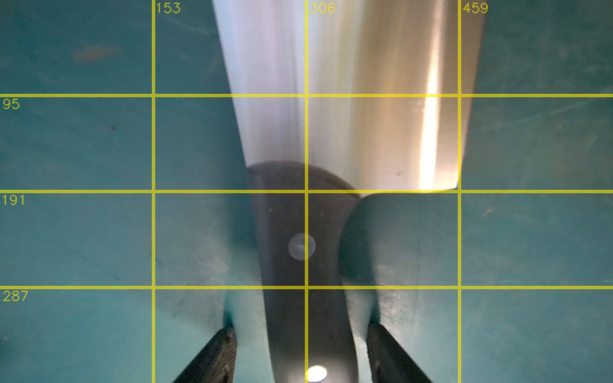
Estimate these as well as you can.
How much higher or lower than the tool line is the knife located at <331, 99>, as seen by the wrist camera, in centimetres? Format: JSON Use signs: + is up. {"up_cm": 8.5}
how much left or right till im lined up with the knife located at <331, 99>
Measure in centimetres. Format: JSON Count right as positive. {"right_cm": 0.8}
